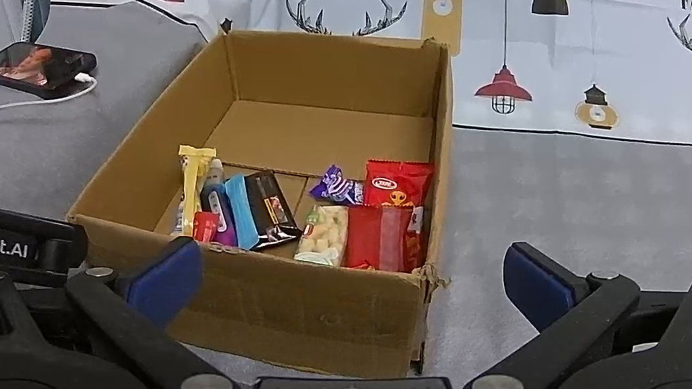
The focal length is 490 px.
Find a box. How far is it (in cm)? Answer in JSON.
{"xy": [293, 104], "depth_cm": 63.3}
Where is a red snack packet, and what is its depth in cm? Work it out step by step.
Location: (374, 229)
Endpoints: (347, 235), (403, 240)
Size in pixels = sqrt((403 - 347)^2 + (240 - 235)^2) = 56 px
Physical size ≈ 4.8 cm
Distance = focal length * physical size / size in pixels = 490 * 4.8 / 56 = 42.0 cm
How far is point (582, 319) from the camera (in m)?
0.073
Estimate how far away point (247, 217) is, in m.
0.440
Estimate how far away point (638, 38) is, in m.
0.642
